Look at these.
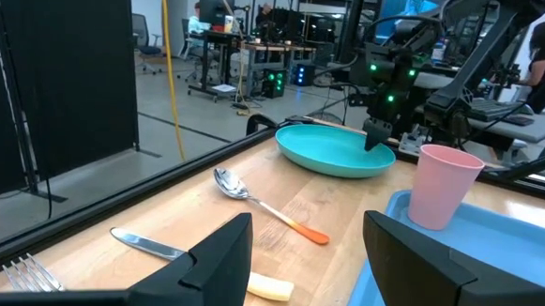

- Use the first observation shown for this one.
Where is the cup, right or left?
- Right.
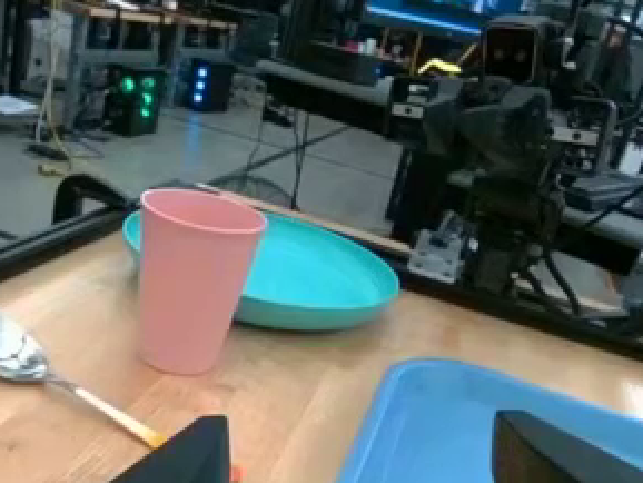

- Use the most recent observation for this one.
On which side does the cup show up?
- Left.
